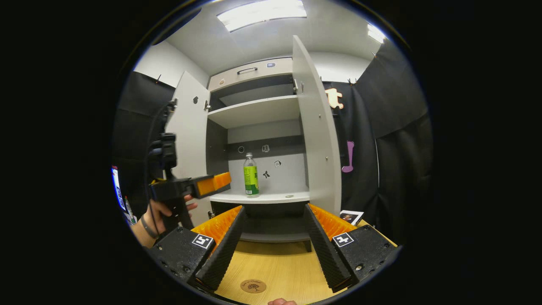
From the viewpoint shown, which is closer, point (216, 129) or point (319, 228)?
point (319, 228)

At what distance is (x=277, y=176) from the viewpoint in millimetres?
764

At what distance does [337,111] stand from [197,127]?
3.161 ft

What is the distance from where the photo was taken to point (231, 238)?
0.088 metres

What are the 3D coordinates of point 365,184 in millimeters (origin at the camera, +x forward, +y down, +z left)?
(794, 198, -753)

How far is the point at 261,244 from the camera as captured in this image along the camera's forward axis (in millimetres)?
500

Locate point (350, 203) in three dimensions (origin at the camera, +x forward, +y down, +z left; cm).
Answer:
(82.0, 36.9, -63.1)

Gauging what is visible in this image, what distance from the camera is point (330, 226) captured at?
0.301 feet

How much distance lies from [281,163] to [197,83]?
0.725 metres

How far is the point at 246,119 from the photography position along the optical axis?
698 millimetres

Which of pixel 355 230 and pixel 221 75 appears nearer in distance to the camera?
pixel 355 230

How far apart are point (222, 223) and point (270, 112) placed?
2.137 ft

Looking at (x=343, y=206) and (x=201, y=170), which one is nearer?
(x=201, y=170)

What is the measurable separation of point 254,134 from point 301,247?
774 mm

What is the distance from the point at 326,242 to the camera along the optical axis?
0.070 metres

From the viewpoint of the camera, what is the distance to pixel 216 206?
584mm

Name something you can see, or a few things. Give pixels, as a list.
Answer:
- table [275, 267]
- coaster [253, 286]

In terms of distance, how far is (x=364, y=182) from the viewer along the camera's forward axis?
31.31 inches
